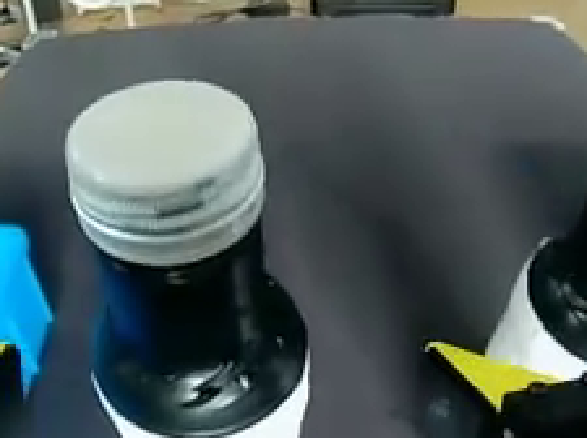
0.08 m wide hole, the grey cap @ (163, 152) pass or not
a. No
b. Yes
b
Which one's nearer, the grey cap @ (163, 152) or the bottle @ (199, 358)?
a. the bottle
b. the grey cap
b
Kindly provide the distance between the bottle @ (199, 358) and the grey cap @ (163, 152).
a. 0.036 m
b. 0.051 m
c. 0.072 m
b
